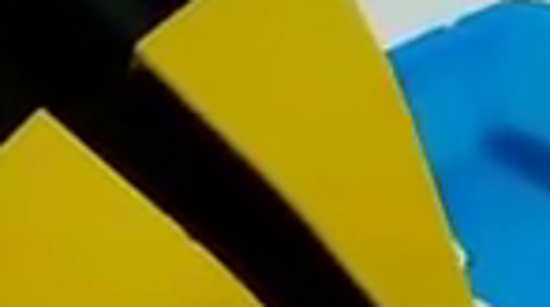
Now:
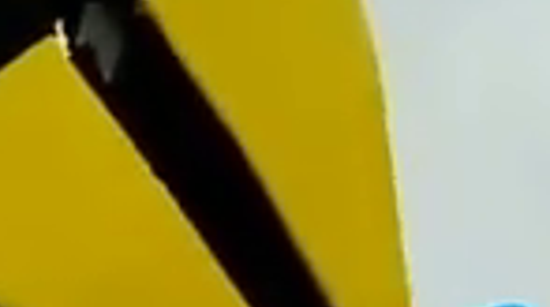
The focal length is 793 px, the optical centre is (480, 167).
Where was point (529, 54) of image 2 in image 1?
out of view
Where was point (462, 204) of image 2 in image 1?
out of view
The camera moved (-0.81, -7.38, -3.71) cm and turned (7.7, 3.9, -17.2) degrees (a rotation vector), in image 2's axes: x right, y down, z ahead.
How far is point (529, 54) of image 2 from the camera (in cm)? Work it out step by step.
In image 1: out of view, so can't triangulate
Depth by eye ≈ 66.0 cm
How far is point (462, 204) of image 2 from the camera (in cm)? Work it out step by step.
In image 1: out of view, so can't triangulate
Depth by eye ≈ 45.4 cm
